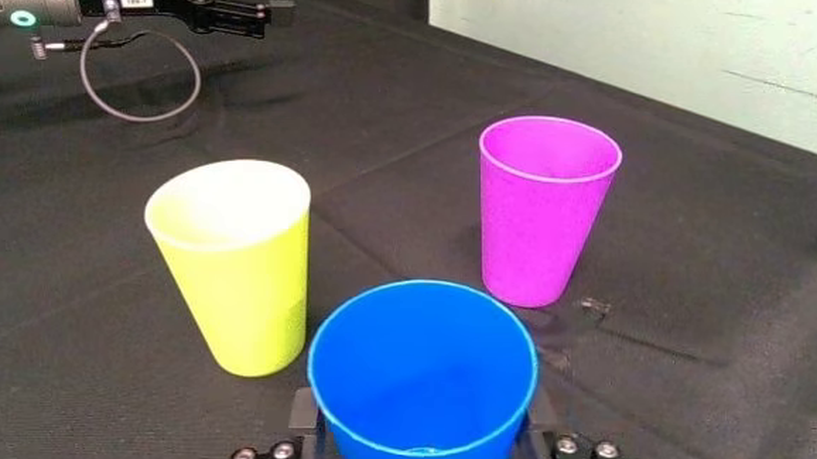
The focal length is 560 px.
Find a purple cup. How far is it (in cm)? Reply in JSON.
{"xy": [530, 209], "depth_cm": 24.4}
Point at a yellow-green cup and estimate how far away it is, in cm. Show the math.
Location: (229, 222)
Opposite edges: (207, 166), (300, 349)
Size in pixels = √((300 - 207)² + (349 - 166)²) = 205 px
Real size ≈ 9.1 cm
Distance from the camera = focal length × real size / size in pixels = 560 × 9.1 / 205 = 24.9 cm
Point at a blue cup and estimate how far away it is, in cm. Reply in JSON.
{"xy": [424, 367], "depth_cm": 19.6}
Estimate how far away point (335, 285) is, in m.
0.302
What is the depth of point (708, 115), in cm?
71.0
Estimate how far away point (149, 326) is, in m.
0.278
